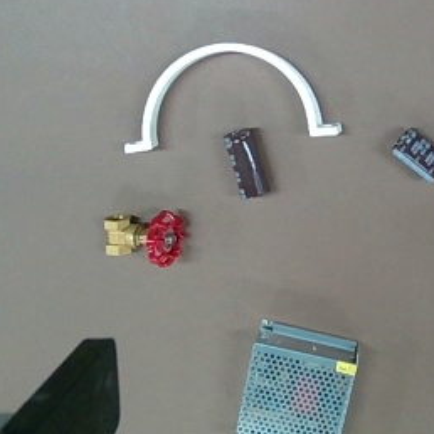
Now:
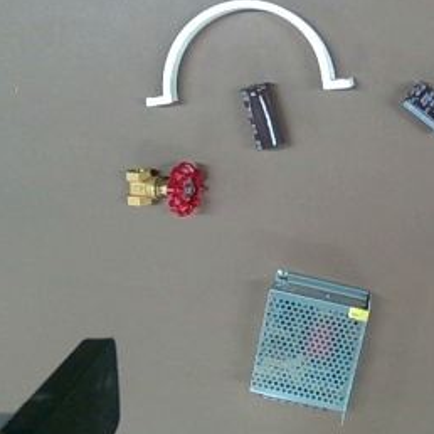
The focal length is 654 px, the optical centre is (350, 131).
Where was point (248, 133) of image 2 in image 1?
[231, 181]
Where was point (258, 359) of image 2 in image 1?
[242, 412]
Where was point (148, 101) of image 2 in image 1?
[127, 147]
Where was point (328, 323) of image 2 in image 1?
[315, 378]
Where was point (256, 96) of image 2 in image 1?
[240, 143]
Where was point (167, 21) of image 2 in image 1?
[147, 63]
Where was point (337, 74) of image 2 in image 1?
[324, 120]
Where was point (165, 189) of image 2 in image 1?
[145, 239]
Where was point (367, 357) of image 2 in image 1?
[355, 411]
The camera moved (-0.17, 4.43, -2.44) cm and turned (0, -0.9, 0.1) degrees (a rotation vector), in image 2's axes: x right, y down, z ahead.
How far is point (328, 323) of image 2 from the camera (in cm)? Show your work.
Same point in image 1: (315, 378)
Lens distortion: small
Without the rotation = (315, 378) rotated by (0, 0.9, -0.1) degrees = (326, 378)
Shift in y = 378 − 323 = 55 px
Pixels from centre = 378 − 131 = 247 px
Depth = (focal length × move down − pixels from centre × move ahead) ÷ shift = (654 × 4.43 − 247 × (-2.44)) ÷ 55 = (2897.22 − (-602.68)) ÷ 55 = 3499.9 ÷ 55 = 63.6 cm
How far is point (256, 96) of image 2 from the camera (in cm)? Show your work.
Same point in image 1: (240, 143)
Lens distortion: small
Without the rotation = (240, 143) rotated by (0, 0.9, -0.1) degrees = (251, 143)
Shift in y = 143 − 96 = 47 px
Pixels from centre = 143 − 131 = 12 px
Depth = (focal length × move down − pixels from centre × move ahead) ÷ shift = (654 × 4.43 − 12 × (-2.44)) ÷ 47 = (2897.22 − (-29.28)) ÷ 47 = 2926.5 ÷ 47 = 62.3 cm
